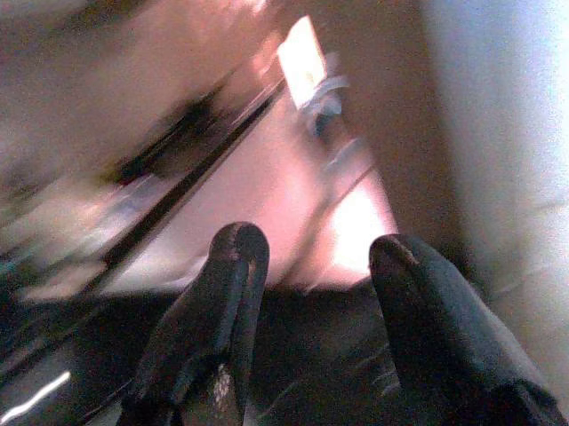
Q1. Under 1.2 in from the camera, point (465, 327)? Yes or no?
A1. no

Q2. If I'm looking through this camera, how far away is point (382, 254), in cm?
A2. about 9.1 cm

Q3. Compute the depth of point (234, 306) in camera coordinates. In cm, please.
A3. about 6.6 cm

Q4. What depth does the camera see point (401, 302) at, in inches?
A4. about 3.1 in

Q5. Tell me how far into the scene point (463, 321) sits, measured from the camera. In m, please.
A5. about 0.062 m

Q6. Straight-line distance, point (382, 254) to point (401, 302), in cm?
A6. about 1.5 cm

